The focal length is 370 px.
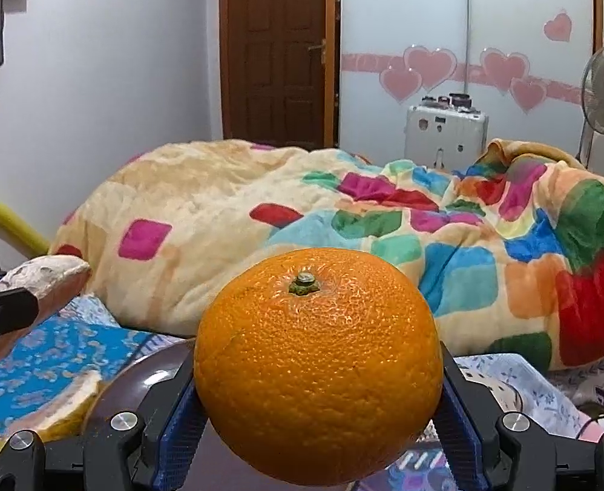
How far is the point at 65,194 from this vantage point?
1380 millimetres

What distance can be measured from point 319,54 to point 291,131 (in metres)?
0.591

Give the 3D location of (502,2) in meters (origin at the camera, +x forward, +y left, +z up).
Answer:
(1.422, -1.014, 1.268)

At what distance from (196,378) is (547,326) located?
47.8 cm

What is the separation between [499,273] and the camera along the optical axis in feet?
1.572

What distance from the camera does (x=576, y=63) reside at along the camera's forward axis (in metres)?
1.426

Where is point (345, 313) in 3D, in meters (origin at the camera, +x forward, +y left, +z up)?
(0.079, -0.009, -0.014)

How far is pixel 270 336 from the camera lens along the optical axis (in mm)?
77

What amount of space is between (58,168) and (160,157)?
90.2cm

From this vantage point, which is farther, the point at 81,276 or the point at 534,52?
the point at 534,52

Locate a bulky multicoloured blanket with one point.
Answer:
[388,241]

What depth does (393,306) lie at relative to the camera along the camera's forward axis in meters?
0.081

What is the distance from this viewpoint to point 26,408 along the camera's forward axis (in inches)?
9.19

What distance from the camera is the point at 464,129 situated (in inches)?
57.05

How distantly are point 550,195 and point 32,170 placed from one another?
1.643 meters

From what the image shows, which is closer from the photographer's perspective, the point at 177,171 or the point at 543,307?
the point at 543,307

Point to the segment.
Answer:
[42,276]

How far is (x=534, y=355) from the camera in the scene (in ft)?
1.323

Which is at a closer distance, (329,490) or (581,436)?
(329,490)
